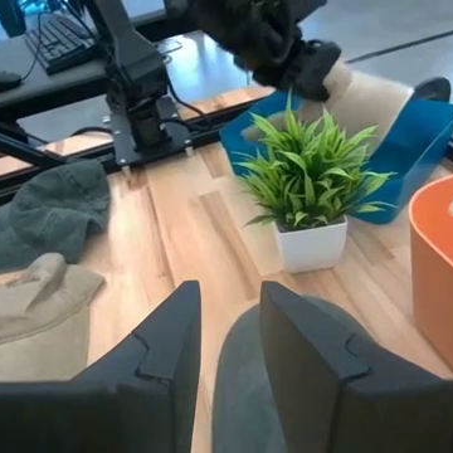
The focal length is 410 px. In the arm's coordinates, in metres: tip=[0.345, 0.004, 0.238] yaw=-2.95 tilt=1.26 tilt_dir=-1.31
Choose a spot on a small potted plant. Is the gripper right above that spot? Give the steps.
Small potted plant: at (307, 181)
Spot straight below the gripper: below the picture
Offset right in the picture ~ 0.060 m
Offset up in the picture ~ 0.222 m
Picture right, in the arm's axes = (cos(yaw), sin(yaw)) = (cos(-2.95), sin(-2.95)) = (-0.982, -0.190)
Picture up, in the arm's axes = (-sin(yaw), cos(yaw)) = (0.190, -0.982)
Move = offset right * picture right + offset up * picture up = 0.060 * (-0.982, -0.190) + 0.222 * (0.190, -0.982) = (-0.017, -0.229) m
New position = tip + move = (0.345, 0.004) + (-0.017, -0.229) = (0.328, -0.225) m
Distance to move = sqrt((-0.017)**2 + (-0.229)**2) = 0.230 m
Lined up (within 0.02 m)? 0.230 >= 0.02, so no
